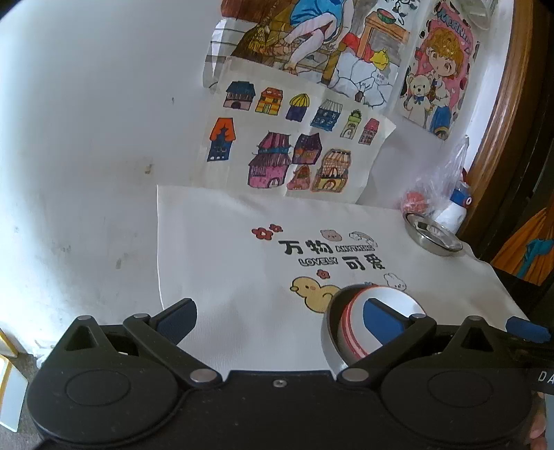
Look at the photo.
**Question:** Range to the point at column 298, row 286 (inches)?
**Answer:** 12.2

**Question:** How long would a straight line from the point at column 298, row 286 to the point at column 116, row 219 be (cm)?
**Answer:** 35.3

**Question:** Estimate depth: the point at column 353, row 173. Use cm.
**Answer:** 54.6

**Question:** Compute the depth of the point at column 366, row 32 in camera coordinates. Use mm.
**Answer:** 352

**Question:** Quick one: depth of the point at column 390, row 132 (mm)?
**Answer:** 494

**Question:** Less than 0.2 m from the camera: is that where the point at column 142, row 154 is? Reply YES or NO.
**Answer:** NO

